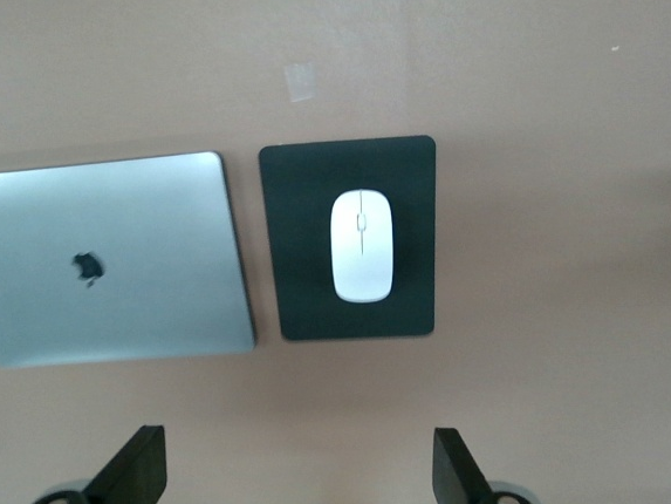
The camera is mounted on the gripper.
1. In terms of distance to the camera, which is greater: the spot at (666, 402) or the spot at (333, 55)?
The spot at (666, 402)
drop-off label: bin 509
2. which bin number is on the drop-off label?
bin 509
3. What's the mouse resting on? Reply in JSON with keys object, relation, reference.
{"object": "mouse", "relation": "on", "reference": "dark mouse pad"}
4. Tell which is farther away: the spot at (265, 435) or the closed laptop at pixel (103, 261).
The spot at (265, 435)
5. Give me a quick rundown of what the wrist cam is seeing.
A top-down view of a tan surface with a closed silver laptop at the left edge, partly out of frame, and a white mouse on a dark pad near the middle. A small pale patch like tape sits above the pad. Two dark gripper fingers show at the bottom edge.
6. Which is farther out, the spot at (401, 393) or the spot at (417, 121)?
The spot at (401, 393)
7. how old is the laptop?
Can't tell from the photo.
